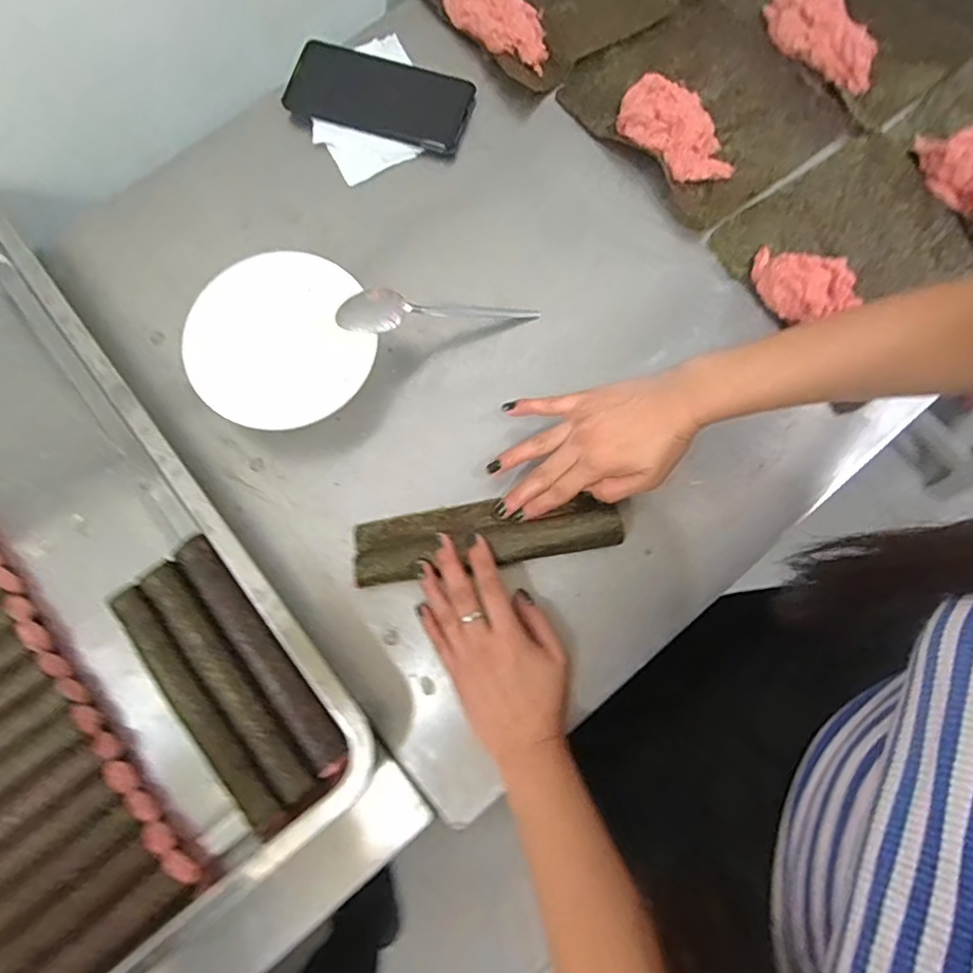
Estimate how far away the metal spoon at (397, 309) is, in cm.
50.1
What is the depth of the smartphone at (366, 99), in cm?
56.8
